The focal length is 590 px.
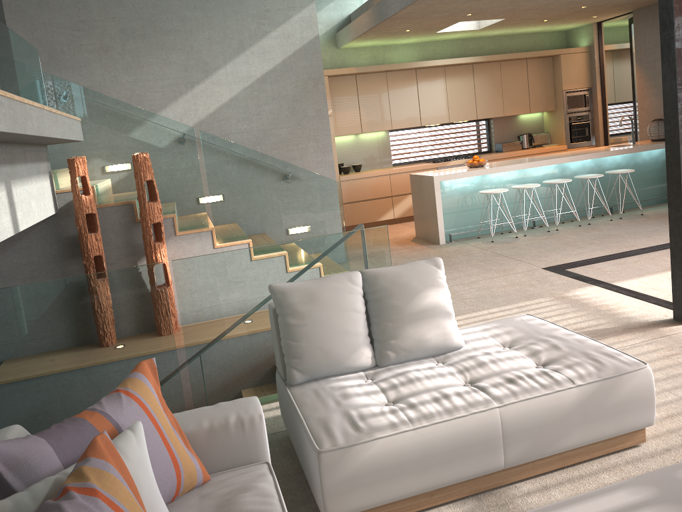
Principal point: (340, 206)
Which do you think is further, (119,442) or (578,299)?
(578,299)

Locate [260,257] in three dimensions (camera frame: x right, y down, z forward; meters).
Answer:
(-0.48, 0.31, 3.52)

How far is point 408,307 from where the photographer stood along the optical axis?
9.92ft

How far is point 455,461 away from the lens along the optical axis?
2409 millimetres

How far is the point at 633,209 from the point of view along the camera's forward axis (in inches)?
335

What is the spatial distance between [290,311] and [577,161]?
259 inches

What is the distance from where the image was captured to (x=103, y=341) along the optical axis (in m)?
3.32

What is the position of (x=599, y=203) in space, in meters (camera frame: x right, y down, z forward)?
(3.72, -0.04, 8.46)

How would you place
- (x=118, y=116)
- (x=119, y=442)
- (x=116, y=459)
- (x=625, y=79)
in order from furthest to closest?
1. (x=625, y=79)
2. (x=118, y=116)
3. (x=119, y=442)
4. (x=116, y=459)

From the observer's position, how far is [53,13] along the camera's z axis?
6.19 metres

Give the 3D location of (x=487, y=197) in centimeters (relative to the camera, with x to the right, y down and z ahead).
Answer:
(189, -11, 761)

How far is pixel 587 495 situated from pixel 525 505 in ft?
1.43

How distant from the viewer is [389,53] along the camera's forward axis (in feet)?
32.8

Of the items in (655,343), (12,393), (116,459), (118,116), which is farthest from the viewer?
(118,116)

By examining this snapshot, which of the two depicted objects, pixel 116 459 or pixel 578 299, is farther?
pixel 578 299

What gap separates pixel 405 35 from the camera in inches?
360

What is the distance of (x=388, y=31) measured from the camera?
8557mm

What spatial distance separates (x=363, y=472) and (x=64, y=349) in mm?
1908

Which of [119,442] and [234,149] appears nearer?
[119,442]

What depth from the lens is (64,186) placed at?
5147 mm

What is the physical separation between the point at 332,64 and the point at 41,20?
4692 mm

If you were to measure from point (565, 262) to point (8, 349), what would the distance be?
16.5 feet

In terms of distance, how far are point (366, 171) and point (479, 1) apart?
136 inches
